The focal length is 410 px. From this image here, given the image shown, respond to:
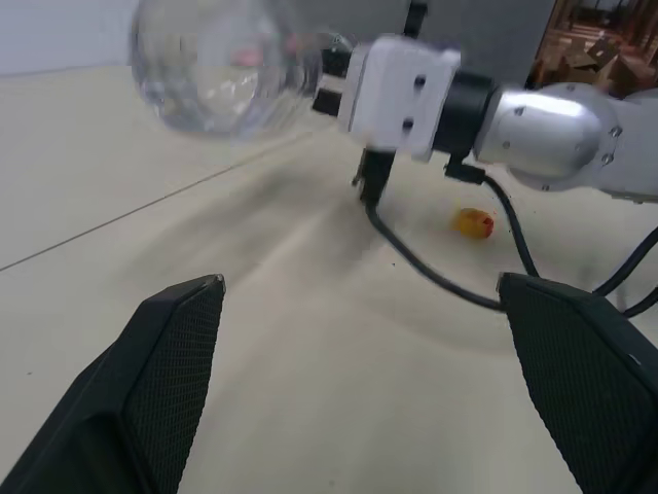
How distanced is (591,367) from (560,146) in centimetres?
18.1

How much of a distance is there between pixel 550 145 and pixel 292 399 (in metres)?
0.186

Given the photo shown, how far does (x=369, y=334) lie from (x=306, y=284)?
5.1 cm

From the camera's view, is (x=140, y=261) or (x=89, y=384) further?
(x=140, y=261)

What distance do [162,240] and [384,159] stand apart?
15.0cm

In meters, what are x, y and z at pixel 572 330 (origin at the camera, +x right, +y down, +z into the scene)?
(0.045, 0.015, 0.075)

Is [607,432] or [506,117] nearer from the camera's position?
[607,432]

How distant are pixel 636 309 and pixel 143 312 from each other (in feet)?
0.960

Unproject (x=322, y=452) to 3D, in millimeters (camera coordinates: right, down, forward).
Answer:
(-3, 82, 163)

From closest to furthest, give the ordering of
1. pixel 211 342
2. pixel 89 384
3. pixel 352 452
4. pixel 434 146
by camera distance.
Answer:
pixel 89 384
pixel 211 342
pixel 352 452
pixel 434 146

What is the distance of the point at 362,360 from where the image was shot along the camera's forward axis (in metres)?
0.202

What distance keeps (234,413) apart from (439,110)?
0.168m

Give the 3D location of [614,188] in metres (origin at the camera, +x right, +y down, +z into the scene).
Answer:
(0.157, -0.033, 0.222)

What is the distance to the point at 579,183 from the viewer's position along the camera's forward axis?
0.227 meters

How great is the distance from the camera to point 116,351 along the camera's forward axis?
0.065m

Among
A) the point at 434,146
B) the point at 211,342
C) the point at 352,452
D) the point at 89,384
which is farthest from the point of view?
the point at 434,146

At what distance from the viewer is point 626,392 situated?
62 millimetres

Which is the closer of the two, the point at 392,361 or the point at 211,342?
the point at 211,342

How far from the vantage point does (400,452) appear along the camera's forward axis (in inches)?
6.53

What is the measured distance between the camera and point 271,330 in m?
0.212

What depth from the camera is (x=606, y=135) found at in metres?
0.211

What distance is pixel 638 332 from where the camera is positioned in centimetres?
6.8

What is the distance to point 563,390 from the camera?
77 millimetres
